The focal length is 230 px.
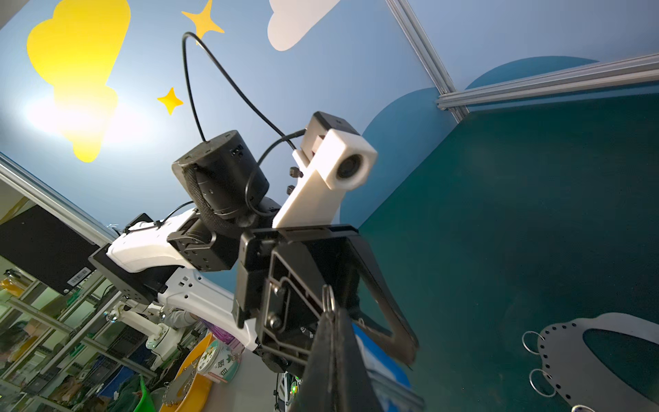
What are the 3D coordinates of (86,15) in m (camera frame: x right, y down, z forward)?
(-0.579, -0.379, 0.543)

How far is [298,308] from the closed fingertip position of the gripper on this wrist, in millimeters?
67

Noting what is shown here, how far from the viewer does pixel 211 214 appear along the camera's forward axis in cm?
22.5

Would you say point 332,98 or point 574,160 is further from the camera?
point 332,98

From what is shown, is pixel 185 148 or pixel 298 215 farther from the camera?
pixel 185 148

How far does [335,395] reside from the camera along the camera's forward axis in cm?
6.1

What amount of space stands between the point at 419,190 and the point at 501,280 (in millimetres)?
335

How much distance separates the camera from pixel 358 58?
703 mm

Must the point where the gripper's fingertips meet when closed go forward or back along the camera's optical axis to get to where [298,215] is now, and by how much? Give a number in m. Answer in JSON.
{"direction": "forward", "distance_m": 0.085}

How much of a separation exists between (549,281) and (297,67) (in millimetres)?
696

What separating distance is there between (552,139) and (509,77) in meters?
0.205

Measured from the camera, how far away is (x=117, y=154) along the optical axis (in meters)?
0.614

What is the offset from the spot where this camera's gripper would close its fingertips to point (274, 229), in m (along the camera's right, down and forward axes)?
(-0.042, -0.021, 0.081)

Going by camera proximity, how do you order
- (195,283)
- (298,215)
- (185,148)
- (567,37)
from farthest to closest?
(185,148), (567,37), (195,283), (298,215)

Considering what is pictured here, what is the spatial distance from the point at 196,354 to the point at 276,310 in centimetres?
90.8

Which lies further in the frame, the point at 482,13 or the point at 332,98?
the point at 332,98

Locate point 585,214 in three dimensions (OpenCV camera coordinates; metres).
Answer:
(0.376, 0.038, 0.342)

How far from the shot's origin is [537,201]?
1.333 feet

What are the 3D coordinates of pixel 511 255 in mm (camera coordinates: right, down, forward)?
(292, 103, 375)

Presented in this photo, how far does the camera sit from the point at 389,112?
0.757 m

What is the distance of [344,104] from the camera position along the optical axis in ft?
2.370

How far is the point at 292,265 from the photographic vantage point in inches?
5.86

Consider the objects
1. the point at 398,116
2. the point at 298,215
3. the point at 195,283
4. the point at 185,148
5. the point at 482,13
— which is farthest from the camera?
the point at 398,116

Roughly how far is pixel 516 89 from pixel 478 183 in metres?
0.218

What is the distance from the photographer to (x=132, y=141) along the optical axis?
61.6 centimetres

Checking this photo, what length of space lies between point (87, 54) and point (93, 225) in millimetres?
405

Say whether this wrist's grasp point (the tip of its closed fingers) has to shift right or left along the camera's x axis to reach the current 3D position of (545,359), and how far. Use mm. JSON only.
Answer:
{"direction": "right", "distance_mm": 251}
